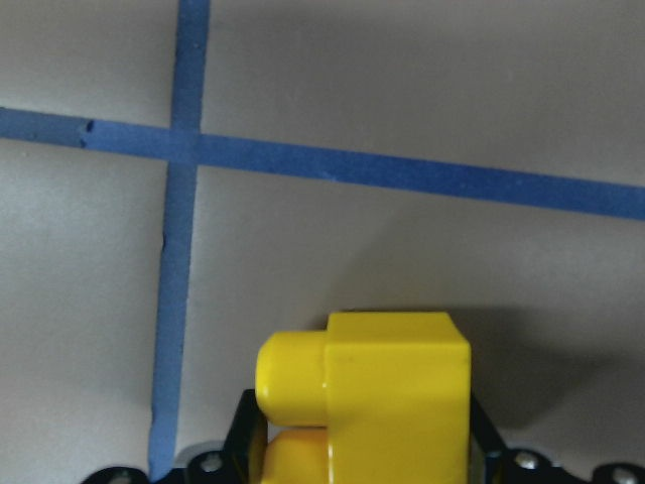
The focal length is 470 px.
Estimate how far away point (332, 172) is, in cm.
14.8
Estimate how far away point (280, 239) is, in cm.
15.3
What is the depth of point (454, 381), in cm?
11.8
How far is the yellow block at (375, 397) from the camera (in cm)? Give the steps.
True size ≈ 5.6 cm
Opposite edges: (256, 397), (470, 397)
Size in the image = 470 - 256 = 214 px
Distance from the camera = focal length × true size / size in the image = 470 × 5.6 / 214 = 12.3 cm
